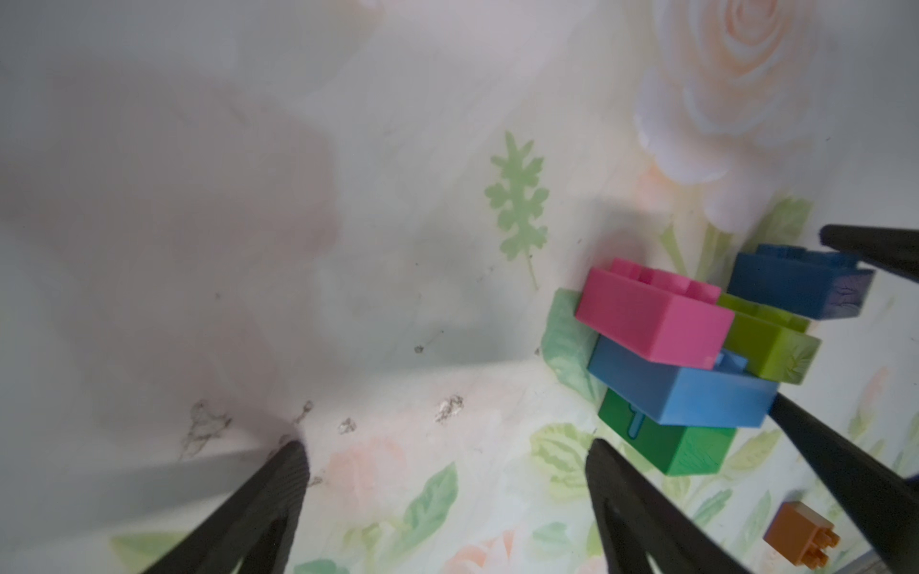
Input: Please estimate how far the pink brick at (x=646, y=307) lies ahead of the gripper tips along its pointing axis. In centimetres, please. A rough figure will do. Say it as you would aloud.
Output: Two centimetres.
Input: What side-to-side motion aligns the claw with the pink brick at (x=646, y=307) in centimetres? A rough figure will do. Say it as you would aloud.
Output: Six centimetres to the right.
